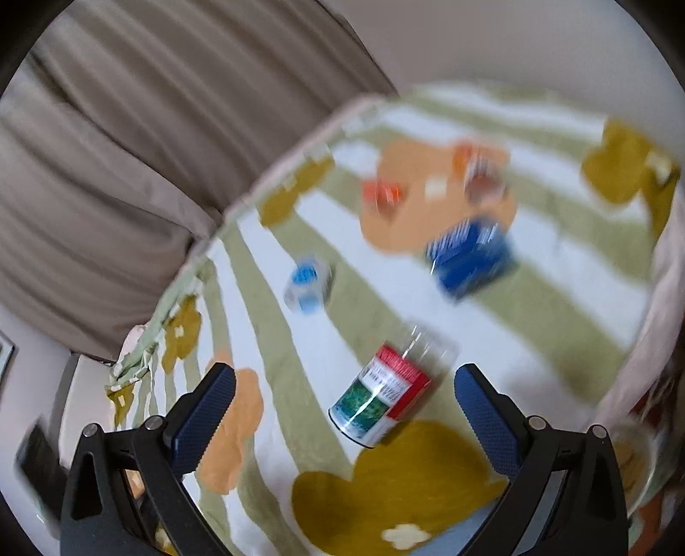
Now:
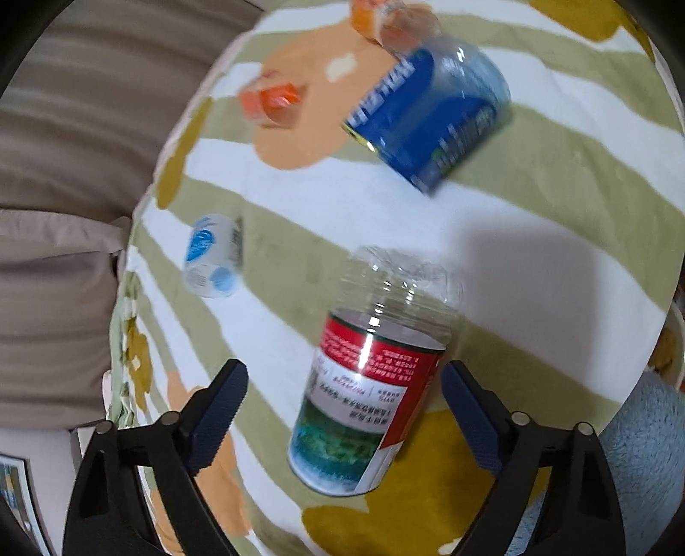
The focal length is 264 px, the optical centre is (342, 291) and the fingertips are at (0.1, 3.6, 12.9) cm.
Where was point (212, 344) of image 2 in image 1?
[277, 344]
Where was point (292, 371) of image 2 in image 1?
[342, 376]
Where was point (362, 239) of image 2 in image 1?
[412, 313]
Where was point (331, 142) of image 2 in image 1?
[412, 244]
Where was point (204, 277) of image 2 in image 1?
[294, 296]
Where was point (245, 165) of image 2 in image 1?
[349, 232]
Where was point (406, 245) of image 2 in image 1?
[433, 326]
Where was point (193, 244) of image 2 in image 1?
[301, 273]
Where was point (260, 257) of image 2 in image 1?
[343, 300]
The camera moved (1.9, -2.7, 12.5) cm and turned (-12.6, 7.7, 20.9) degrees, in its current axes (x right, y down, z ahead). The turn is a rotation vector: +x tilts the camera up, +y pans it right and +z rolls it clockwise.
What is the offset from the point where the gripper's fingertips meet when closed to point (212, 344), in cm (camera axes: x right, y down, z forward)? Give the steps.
Same point in image 1: (277, 344)
Lens distortion: too large to triangulate
Depth by eye ~ 28.6 cm
Right of the camera ~ -15.7 cm
Down from the camera ~ 6.4 cm
From the fingertips = (right, down, depth) - fingertips = (-15.7, 6.4, 28.6) - (0.1, 3.6, 12.9) = (-15.8, 2.8, 15.7) cm
Would the fingertips close on that exact spot? no
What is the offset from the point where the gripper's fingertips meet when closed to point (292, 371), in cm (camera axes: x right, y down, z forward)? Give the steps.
Same point in image 1: (342, 376)
Lens distortion: small
Corrected for the turn = (342, 376) rotated by (12.6, -7.7, -20.9) degrees = (327, 317)
Shift in y = 317 - 371 = -54 px
Pixels from centre = 317 - 291 = 26 px
Depth = (focal length * move down - pixels from centre * move ahead) / shift = (264 * (-2.7) - 26 * 12.5) / (-54) = (-712.8 - 325) / (-54) = -1037.8 / (-54) = 19.2 cm
Right of the camera ~ -3.9 cm
Down from the camera ~ 6.2 cm
From the fingertips = (right, down, depth) - fingertips = (-3.9, 6.2, 19.2) - (0.1, 3.6, 12.9) = (-4.0, 2.6, 6.3) cm
Would the fingertips close on that exact spot? no
